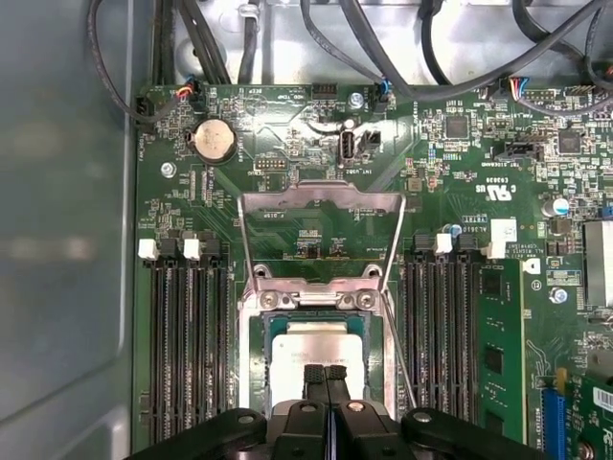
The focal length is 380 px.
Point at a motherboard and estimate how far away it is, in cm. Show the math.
Position in the image: (299, 208)
Edges: (135, 265), (604, 273)
Apparent size = √((604 − 135)² + (273 − 265)²) = 469 px
Actual size ≈ 22.8 cm
Distance from the camera = focal length × actual size / apparent size = 380 × 22.8 / 469 = 18.5 cm
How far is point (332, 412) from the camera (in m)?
0.117
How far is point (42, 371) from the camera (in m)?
0.125
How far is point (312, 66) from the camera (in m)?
0.207
